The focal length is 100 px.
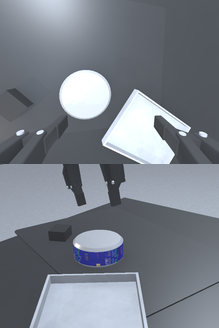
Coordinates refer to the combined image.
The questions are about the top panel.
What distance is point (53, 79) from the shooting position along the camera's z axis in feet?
0.608

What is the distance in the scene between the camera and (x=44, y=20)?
6.82 inches

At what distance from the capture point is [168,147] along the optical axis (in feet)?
0.847

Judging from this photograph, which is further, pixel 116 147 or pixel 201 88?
pixel 201 88

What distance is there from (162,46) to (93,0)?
171 mm

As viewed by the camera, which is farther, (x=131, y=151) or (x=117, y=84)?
(x=131, y=151)

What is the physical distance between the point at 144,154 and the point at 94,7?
340 millimetres

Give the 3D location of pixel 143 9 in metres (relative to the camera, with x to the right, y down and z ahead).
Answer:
(0.072, -0.152, 0.211)

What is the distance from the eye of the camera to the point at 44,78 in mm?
182

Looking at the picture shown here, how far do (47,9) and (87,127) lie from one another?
228 mm

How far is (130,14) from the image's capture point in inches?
8.11

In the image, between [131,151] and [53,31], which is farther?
[131,151]

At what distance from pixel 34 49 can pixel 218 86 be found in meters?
0.455

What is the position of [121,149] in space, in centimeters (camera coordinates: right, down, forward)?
(2.7, 15.0, 22.5)

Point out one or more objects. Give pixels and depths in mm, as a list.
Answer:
- can [85,94]: 166 mm
- tray [141,131]: 235 mm
- block [13,104]: 158 mm

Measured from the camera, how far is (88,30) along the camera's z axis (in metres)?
0.191

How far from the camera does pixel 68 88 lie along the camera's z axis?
0.524 ft

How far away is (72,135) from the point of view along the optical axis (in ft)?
0.674
